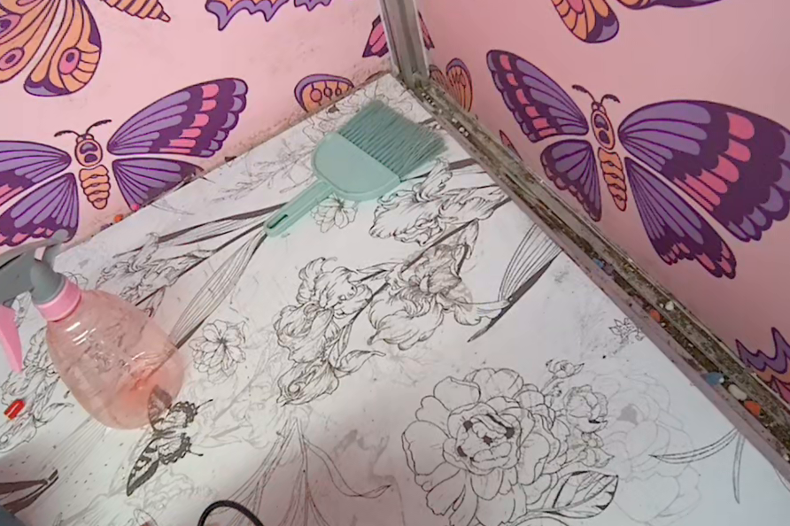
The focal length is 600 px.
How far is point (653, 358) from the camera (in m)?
0.410
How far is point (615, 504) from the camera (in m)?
0.364
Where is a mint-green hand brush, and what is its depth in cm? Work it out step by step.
Position in the image: (380, 146)
Opposite edges: (266, 230), (413, 122)
Apparent span = sqrt((413 - 266)**2 + (230 - 122)**2) = 182 px
Physical span ~ 18.8 cm
Depth = focal length * physical span / apparent span = 600 * 18.8 / 182 = 62.0 cm
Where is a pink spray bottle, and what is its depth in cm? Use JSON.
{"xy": [120, 364], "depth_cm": 46.5}
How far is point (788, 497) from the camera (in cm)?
33.9
